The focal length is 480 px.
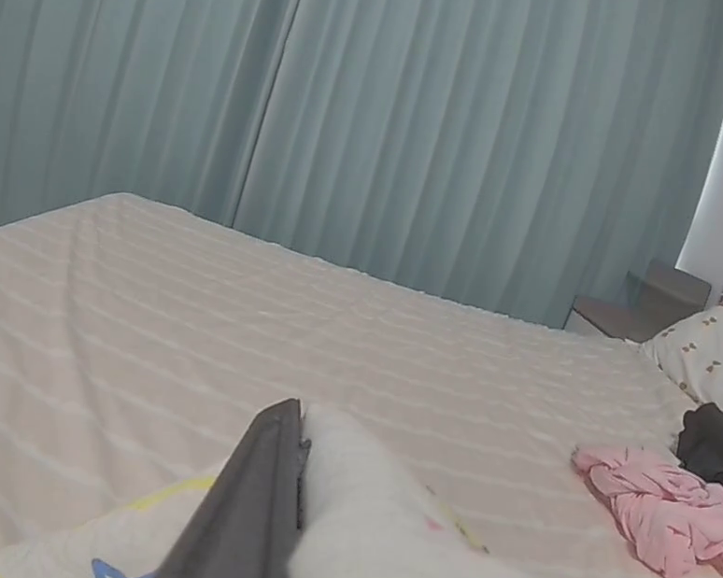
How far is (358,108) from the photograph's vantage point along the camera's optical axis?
1.469m

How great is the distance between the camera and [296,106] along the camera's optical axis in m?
1.449

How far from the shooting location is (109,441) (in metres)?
0.488

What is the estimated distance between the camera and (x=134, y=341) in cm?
68.1

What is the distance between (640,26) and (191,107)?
1.616 meters

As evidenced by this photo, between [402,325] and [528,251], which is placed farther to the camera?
[528,251]

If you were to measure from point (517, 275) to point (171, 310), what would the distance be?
49.36 inches

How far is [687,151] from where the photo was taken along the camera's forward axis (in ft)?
5.402

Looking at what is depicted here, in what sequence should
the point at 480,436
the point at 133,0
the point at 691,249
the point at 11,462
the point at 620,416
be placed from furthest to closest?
the point at 691,249
the point at 133,0
the point at 620,416
the point at 480,436
the point at 11,462

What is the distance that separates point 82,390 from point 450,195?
1304mm

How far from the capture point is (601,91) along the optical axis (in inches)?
59.69

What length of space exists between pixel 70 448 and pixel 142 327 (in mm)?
297

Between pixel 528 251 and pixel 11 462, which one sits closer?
pixel 11 462

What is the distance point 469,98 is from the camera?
1487mm

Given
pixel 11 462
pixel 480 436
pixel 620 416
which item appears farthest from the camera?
pixel 620 416

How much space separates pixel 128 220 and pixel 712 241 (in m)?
1.947

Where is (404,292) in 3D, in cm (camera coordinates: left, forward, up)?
(-12.0, 136.8, -1.2)

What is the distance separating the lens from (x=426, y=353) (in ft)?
3.351

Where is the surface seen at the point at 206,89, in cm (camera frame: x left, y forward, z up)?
(49.5, 140.2, 62.7)

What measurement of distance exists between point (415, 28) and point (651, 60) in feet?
2.966

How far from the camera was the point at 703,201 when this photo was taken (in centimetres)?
168.5

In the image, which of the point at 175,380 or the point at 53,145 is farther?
the point at 53,145

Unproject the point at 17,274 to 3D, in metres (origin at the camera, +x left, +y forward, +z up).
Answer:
(0.563, 0.691, -0.004)
